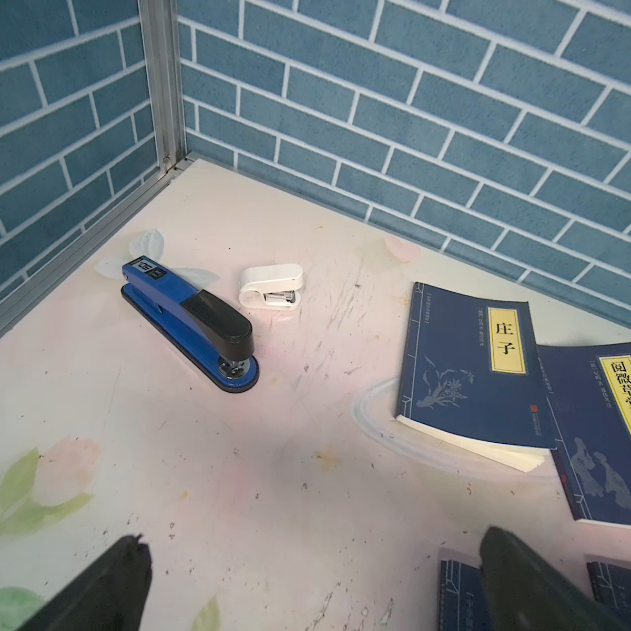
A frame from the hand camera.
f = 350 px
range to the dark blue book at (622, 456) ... 13 in.
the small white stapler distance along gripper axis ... 11 in.
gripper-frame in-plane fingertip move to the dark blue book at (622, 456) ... Right: 12 in; down: 6 in.
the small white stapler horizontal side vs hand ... Left.
